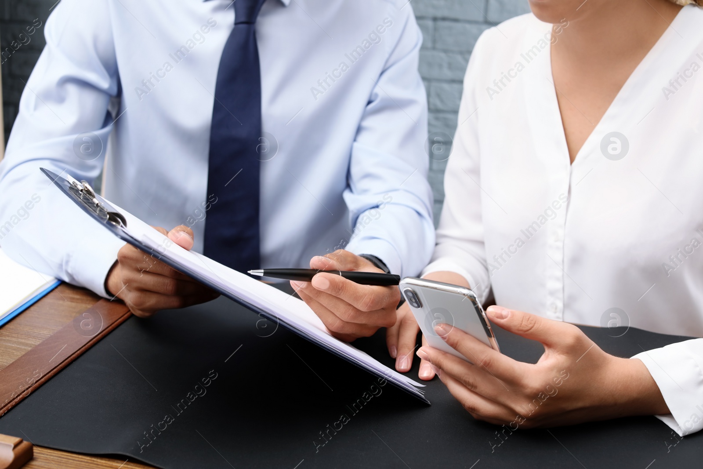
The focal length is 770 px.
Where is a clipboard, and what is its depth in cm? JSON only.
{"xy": [265, 311], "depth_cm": 56.4}
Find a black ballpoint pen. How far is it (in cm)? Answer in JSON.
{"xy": [342, 273], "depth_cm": 68.2}
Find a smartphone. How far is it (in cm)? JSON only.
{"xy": [446, 311], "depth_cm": 58.6}
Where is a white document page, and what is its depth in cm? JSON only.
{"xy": [263, 299], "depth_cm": 58.7}
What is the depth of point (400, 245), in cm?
91.4
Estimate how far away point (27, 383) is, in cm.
62.6
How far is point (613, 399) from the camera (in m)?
0.608
